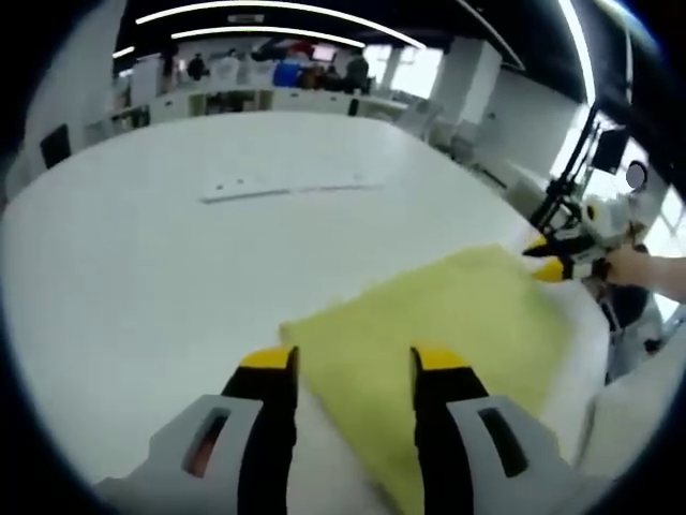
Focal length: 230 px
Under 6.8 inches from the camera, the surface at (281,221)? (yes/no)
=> no
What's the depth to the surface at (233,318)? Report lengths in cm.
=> 16.1
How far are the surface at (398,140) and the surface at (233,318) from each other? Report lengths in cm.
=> 75.7
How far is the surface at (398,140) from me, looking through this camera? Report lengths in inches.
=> 28.3
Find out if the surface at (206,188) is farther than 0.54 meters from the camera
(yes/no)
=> no
